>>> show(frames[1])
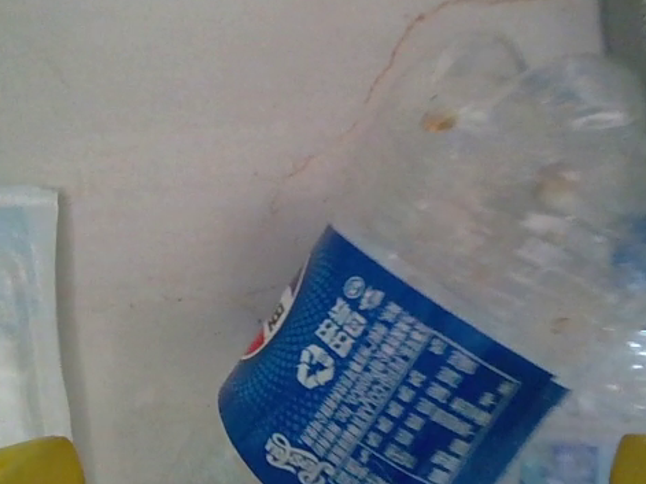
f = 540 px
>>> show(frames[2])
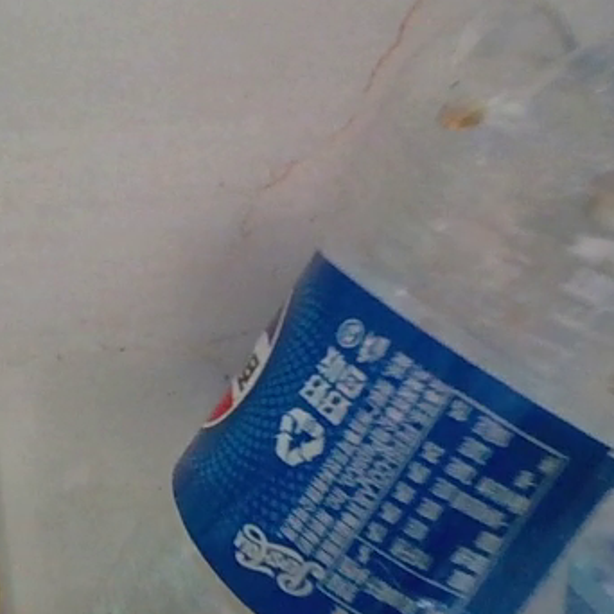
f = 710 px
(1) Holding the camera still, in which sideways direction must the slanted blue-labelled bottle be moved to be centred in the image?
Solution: left
